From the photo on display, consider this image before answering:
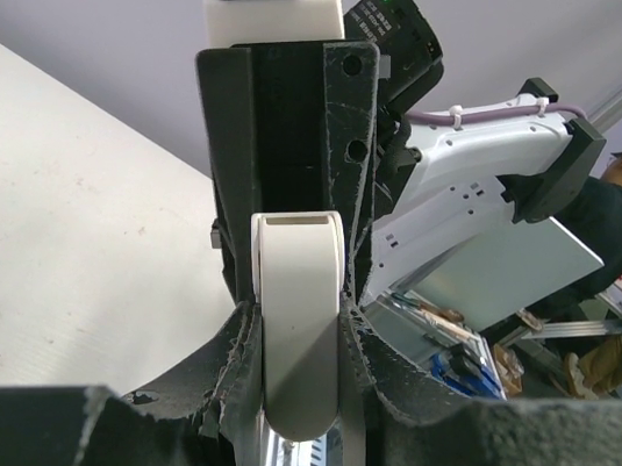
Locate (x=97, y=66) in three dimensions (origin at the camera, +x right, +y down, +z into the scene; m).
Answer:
(-0.324, -0.251, 0.691)

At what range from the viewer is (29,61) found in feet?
2.241

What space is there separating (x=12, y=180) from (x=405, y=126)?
42.7 cm

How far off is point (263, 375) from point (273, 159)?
108mm

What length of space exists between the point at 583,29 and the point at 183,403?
823 millimetres

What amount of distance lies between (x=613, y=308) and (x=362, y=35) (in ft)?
9.891

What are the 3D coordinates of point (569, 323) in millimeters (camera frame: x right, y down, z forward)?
(1576, 554, 2766)

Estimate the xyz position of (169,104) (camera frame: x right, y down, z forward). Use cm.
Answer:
(-22.3, -20.3, 72.1)

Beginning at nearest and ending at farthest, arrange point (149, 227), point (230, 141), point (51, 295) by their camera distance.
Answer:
point (230, 141), point (51, 295), point (149, 227)

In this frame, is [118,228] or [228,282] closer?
[228,282]

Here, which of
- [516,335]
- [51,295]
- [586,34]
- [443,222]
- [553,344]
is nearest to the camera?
[51,295]

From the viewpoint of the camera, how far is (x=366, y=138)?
0.179 meters

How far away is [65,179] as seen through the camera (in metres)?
0.547

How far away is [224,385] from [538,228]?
879 mm

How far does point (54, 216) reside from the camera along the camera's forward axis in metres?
0.497

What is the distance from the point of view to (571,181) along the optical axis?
0.448 meters

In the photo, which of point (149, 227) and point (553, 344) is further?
point (553, 344)

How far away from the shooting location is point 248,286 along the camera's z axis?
16.2cm

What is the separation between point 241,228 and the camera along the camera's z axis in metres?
0.171

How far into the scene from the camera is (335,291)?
0.126m

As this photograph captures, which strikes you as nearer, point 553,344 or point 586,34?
point 586,34

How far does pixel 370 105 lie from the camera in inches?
7.02

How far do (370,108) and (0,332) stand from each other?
0.373 meters
